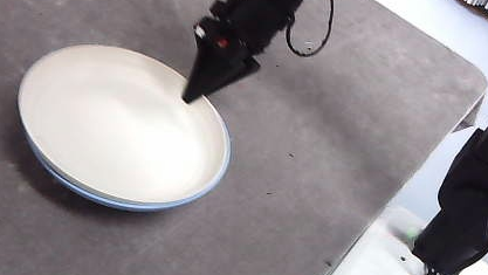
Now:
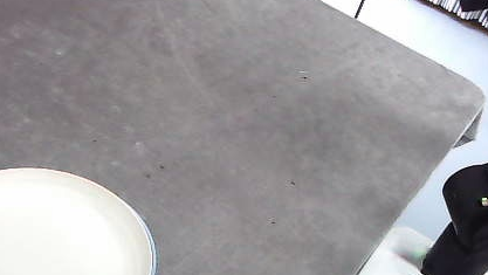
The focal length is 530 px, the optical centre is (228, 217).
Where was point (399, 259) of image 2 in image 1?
[392, 238]
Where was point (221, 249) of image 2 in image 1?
[215, 216]
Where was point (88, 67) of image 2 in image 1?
[88, 20]
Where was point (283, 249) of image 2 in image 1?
[277, 221]
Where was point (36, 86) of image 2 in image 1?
[34, 35]
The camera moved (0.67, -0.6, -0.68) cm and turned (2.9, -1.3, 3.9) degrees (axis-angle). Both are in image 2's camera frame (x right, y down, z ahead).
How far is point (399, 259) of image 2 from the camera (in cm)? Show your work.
Same point in image 1: (392, 238)
Lens distortion: small
With the camera's turn undone = (392, 238) rotated by (-2.9, 1.3, -3.9) degrees = (408, 253)
Disparity in x = 408 − 399 = 9 px, too small to triangulate
Depth ≈ 61.5 cm
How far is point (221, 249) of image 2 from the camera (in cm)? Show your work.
Same point in image 1: (215, 216)
Lens distortion: small
With the camera's turn undone = (215, 216) rotated by (-2.9, 1.3, -3.9) degrees = (228, 243)
Disparity in x = 228 − 221 = 7 px, too small to triangulate
Depth ≈ 56.6 cm
